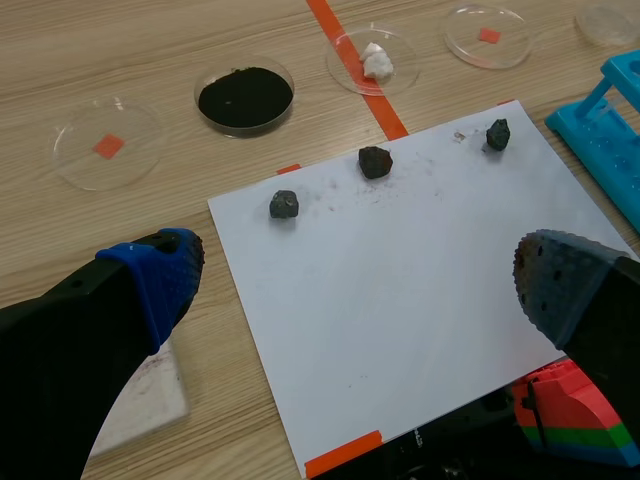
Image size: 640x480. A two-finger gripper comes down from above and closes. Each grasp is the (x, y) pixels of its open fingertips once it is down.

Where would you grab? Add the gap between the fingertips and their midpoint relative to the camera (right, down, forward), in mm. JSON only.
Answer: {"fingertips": [[257, 210], [311, 205]], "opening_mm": 42, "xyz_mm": [-30, -31, 307]}

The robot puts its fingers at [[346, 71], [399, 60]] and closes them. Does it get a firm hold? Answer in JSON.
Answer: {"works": true}

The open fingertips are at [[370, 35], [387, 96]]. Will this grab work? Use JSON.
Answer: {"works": true}

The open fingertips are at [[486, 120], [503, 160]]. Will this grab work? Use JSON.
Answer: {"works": true}

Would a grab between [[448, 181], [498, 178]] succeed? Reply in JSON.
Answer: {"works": false, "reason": "misses"}

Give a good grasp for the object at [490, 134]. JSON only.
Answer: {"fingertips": [[471, 139], [513, 140]]}

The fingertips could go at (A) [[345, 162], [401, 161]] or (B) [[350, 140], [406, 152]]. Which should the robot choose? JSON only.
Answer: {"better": "A", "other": "misses"}

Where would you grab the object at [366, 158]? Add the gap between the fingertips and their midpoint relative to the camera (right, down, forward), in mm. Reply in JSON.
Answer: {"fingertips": [[344, 159], [402, 173]], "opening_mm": 50, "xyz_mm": [41, -68, 328]}

